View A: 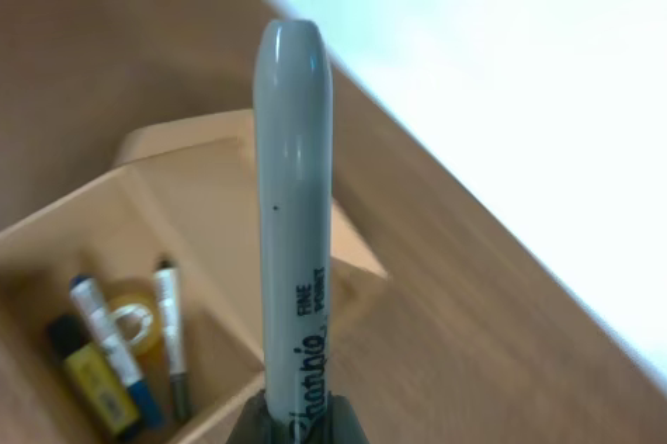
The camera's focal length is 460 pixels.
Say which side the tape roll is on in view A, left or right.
left
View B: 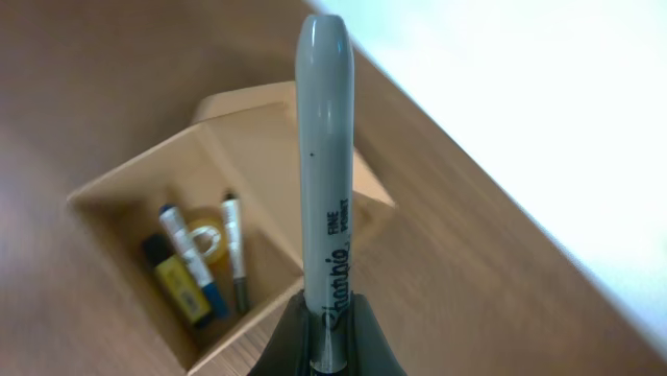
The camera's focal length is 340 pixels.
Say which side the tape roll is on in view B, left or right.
left
